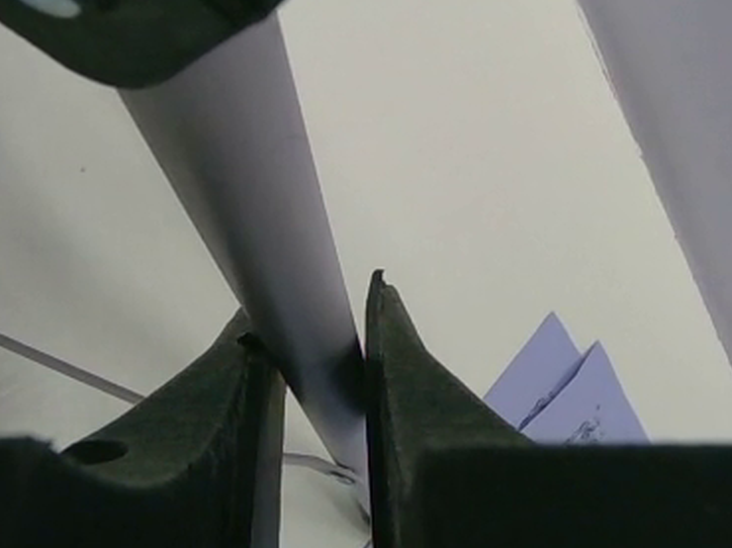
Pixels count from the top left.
[request] What is the depth value of the surface at (224, 349)? Roughly is fine. Don't use digits.
[reply] eleven centimetres
[request] I'm checking: the surface at (584, 161) further than 20 centimetres from the camera?
[reply] yes
[request] depth from camera for the surface at (394, 151)
Roughly is fine. Don't use digits.
[reply] thirty-five centimetres
